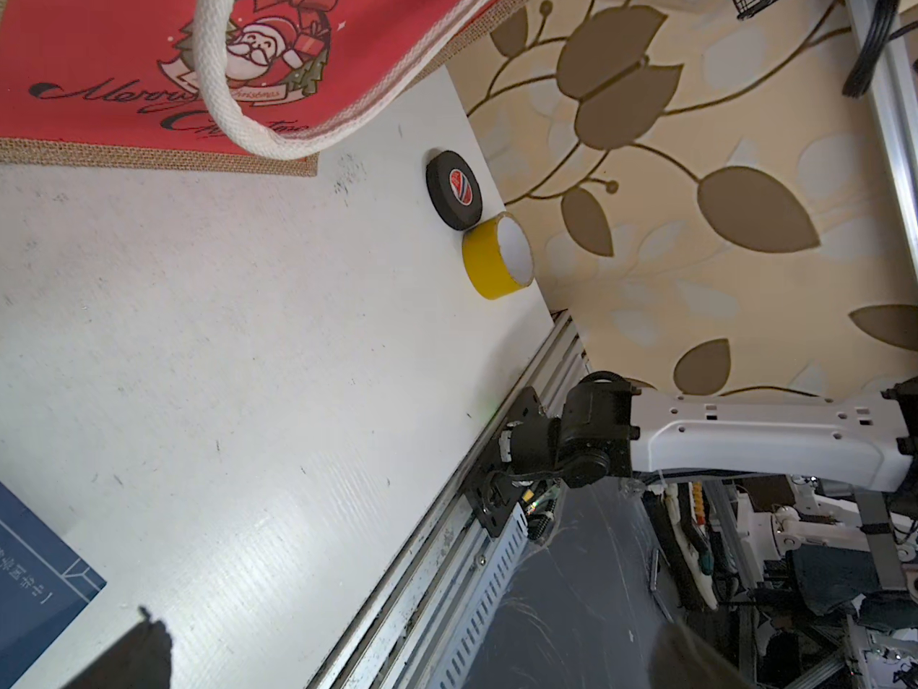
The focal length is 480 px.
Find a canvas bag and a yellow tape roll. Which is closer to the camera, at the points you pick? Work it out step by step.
Canvas bag: pixel (121, 54), depth ~ 23.5 cm
Yellow tape roll: pixel (497, 256), depth ~ 55.9 cm
Compare the depths: 23.5 < 55.9
Answer: canvas bag
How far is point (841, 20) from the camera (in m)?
0.496
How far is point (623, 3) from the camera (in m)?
0.581
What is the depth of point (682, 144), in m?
0.613
